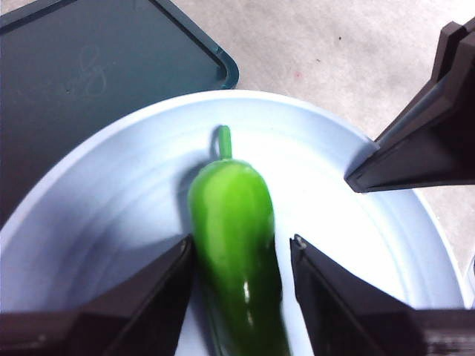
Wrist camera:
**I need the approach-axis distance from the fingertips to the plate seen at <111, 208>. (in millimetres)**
8mm

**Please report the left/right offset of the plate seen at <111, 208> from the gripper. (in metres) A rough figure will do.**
0.05m left

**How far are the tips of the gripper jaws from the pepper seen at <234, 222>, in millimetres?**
19mm

